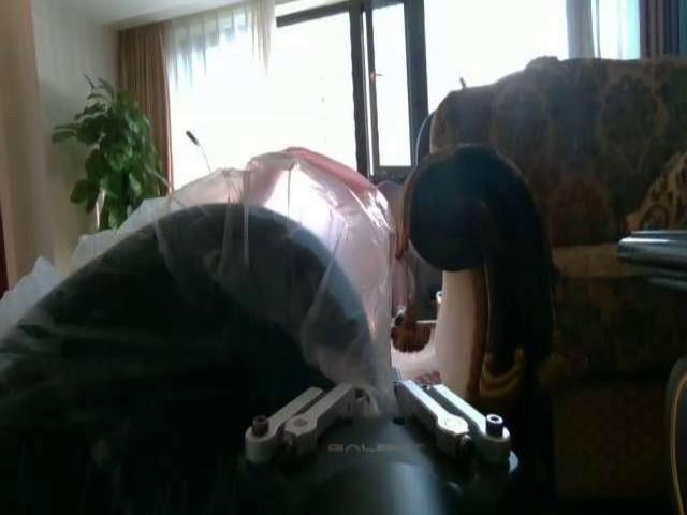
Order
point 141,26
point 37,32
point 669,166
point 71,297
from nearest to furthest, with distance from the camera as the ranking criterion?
point 71,297 → point 669,166 → point 37,32 → point 141,26

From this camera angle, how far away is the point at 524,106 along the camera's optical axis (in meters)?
1.250

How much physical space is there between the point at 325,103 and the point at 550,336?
3.190 meters

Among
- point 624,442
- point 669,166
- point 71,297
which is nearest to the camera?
point 71,297

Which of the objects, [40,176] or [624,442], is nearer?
[624,442]

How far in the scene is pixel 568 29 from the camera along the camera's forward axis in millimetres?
2970

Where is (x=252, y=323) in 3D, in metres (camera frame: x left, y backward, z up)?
(0.055, -0.205, -0.026)

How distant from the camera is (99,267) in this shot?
19.6 cm

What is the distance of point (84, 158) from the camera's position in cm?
310.9

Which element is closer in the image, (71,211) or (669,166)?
(669,166)

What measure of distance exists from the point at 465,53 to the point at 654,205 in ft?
8.655

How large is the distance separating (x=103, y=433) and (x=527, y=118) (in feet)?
4.547

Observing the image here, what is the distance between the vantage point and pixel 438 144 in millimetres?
1322

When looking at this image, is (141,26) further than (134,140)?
Yes

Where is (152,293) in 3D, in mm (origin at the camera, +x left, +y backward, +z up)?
(111, -201, -12)

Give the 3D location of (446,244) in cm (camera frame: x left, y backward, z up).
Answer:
(-22.4, -77.9, 3.5)

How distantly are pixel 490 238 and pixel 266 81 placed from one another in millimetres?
3165

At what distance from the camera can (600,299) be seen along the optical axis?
69.0cm

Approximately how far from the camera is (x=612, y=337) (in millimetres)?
690

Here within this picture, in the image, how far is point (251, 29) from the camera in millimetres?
3438

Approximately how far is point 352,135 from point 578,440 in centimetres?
308.7

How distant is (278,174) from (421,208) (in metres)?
0.576

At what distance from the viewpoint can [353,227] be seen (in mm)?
225
